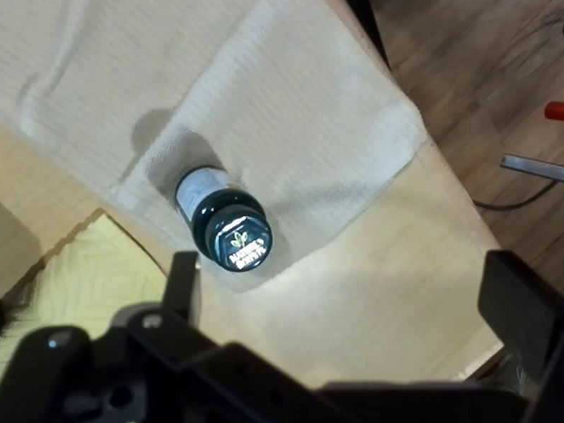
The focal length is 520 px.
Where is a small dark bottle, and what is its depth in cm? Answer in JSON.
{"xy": [222, 213], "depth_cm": 31.5}
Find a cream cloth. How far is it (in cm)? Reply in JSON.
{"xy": [162, 69], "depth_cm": 37.0}
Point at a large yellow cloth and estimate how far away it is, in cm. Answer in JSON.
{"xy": [102, 275], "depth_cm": 40.3}
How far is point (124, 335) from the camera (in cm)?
11.3
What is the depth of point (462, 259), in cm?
50.0
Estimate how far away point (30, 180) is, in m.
0.378
